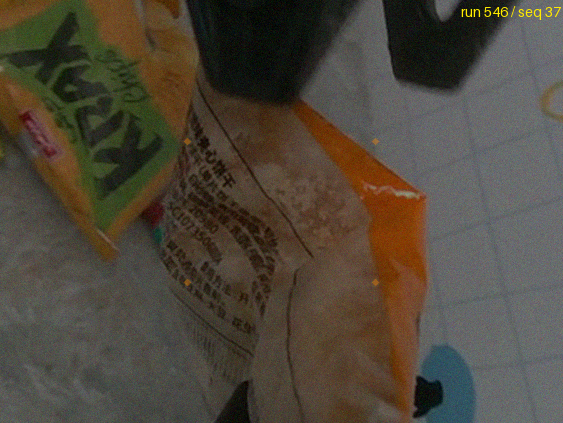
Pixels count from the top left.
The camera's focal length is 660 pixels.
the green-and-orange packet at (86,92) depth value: 15.1 inches
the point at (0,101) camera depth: 14.2 inches
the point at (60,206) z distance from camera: 16.1 inches
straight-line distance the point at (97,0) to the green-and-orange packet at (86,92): 2.2 inches
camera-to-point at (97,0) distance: 15.3 inches
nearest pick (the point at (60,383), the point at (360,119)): the point at (60,383)
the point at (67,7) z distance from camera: 14.9 inches
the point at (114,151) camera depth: 15.3 inches
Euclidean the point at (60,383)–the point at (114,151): 5.3 inches
